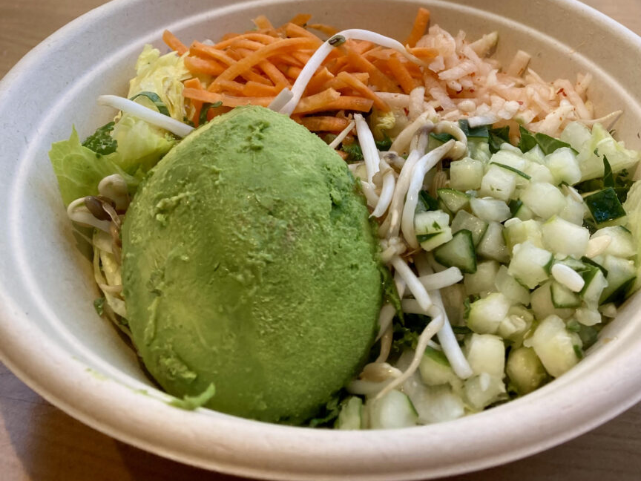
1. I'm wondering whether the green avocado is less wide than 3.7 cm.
No
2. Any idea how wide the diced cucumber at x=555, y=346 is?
1.2 cm
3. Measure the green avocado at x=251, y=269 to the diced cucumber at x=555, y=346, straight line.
8.2 cm
